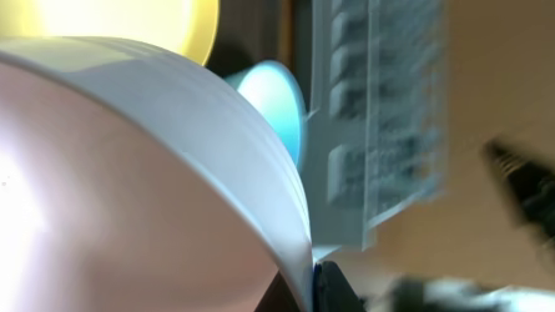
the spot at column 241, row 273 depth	13.5 cm
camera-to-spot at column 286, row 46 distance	46.6 cm
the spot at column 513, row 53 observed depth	88.5 cm
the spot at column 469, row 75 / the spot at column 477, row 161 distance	20.7 cm
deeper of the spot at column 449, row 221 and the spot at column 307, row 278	the spot at column 449, row 221
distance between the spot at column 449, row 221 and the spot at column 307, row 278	100.4 cm
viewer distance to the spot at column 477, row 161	94.2 cm
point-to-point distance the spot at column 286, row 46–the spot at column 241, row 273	37.0 cm
